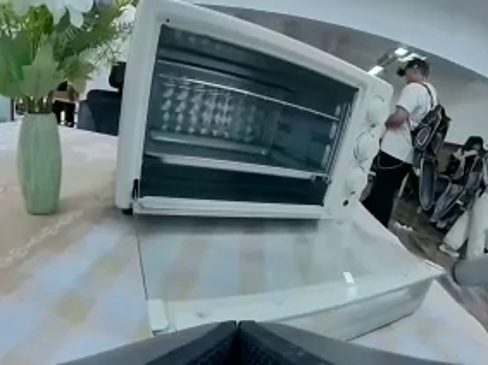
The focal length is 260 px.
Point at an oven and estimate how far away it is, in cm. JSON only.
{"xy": [244, 111], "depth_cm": 34.8}
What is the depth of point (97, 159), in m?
0.594
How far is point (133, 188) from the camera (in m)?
0.319
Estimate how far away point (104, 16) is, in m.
0.247
